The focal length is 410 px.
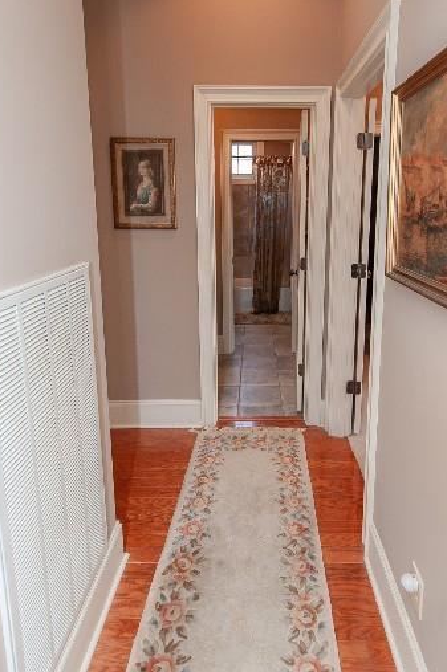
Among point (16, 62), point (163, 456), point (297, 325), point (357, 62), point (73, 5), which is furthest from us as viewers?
point (297, 325)

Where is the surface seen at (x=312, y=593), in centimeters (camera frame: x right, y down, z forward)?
(35, 94, 171)

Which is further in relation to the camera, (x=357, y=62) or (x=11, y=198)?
(x=357, y=62)

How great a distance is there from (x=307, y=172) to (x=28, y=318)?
2.01 m

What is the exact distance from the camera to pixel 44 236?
3.80 feet

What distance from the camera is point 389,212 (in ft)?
4.29

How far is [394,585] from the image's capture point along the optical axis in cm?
149

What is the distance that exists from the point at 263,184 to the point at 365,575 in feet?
14.2

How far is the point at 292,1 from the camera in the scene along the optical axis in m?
2.03

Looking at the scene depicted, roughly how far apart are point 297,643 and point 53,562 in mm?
857

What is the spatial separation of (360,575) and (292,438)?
3.18ft

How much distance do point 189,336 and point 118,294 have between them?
512 mm

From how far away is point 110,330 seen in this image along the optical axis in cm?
271

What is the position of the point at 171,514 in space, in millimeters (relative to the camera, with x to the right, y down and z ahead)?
(-232, 818, 2139)

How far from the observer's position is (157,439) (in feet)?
9.08

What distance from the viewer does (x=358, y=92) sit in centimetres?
192

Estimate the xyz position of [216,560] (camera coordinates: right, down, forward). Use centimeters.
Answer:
(-2, 89, 187)

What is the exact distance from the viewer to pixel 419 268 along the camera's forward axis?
43.1 inches

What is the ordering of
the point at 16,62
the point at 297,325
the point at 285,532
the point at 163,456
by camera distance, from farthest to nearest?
the point at 297,325 > the point at 163,456 > the point at 285,532 > the point at 16,62

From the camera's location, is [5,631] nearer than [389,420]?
Yes

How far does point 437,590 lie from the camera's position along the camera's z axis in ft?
3.78

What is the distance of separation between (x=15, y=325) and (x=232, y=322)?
10.2ft
